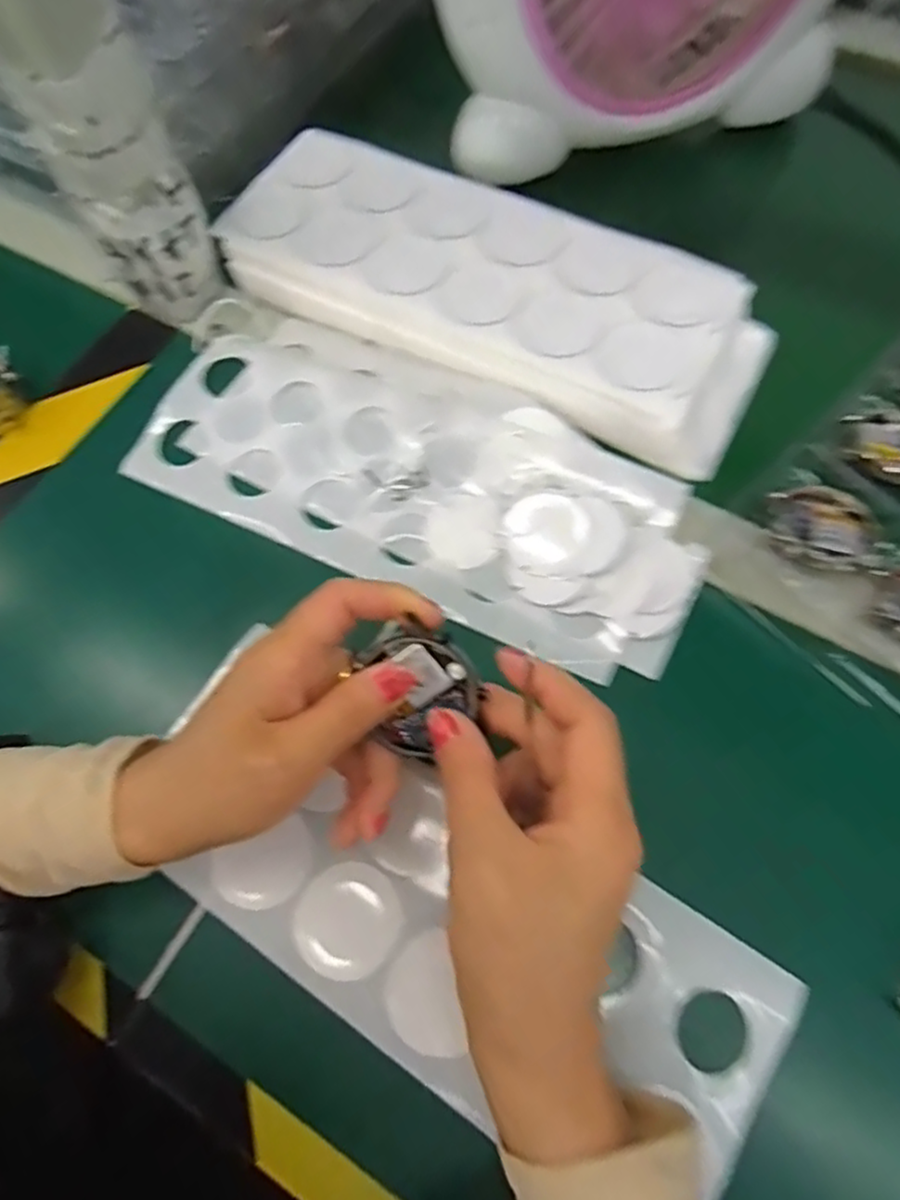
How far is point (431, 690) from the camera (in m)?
0.252
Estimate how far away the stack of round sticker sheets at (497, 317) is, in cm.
39.5
